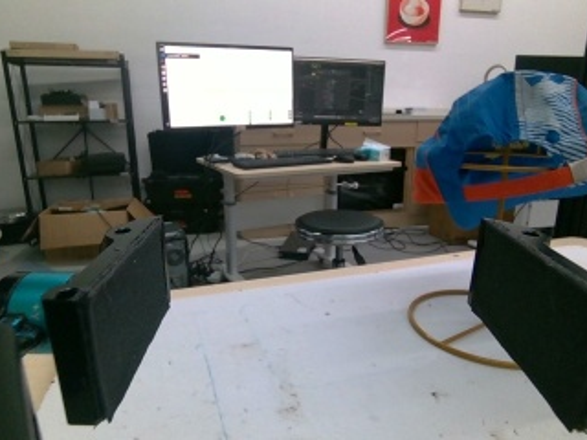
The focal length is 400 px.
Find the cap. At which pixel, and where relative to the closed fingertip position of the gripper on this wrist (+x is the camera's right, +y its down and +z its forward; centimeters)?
(514,138), offset (17.5, -7.4, 21.8)

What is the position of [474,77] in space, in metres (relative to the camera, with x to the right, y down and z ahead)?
(1.586, -1.251, 3.538)

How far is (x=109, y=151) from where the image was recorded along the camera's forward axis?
2.964 m

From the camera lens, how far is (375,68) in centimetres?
198.6

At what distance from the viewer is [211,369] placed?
13.85 inches

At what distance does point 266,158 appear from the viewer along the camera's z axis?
1.760 m

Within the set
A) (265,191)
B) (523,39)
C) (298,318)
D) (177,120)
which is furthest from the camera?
(523,39)

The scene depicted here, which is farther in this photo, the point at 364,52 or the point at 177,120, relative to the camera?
the point at 364,52

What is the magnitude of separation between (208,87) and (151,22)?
1.490m

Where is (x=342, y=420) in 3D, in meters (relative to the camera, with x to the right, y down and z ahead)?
(0.036, 0.149, 0.295)

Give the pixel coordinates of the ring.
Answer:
(443, 325)

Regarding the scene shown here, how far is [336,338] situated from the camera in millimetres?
405

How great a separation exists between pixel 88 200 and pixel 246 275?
56.56 inches

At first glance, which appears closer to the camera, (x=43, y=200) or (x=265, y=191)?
(x=265, y=191)

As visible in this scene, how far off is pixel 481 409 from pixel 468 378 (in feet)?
0.126

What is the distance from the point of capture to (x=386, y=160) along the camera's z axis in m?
1.866

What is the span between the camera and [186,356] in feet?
1.212

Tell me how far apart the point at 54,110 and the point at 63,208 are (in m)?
0.692

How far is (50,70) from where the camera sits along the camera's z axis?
8.899 feet
